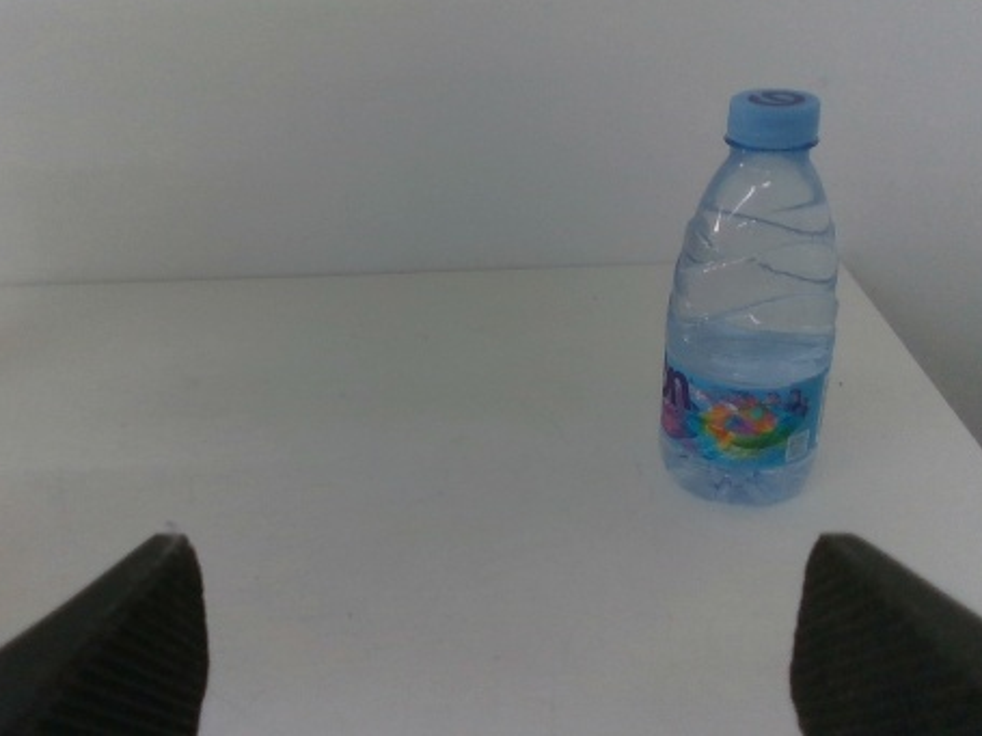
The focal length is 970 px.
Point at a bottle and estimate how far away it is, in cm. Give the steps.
Pixel: (754, 296)
Edge pixels: (737, 501), (769, 89)
Apparent span = √((769 − 737)² + (501 − 89)²) = 413 px
True span ≈ 16.4 cm
Depth = focal length × true span / apparent span = 970 × 16.4 / 413 = 38.5 cm
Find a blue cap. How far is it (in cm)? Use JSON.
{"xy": [773, 113], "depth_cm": 33.2}
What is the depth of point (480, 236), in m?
0.64
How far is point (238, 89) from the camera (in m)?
0.60
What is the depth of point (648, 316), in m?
0.58
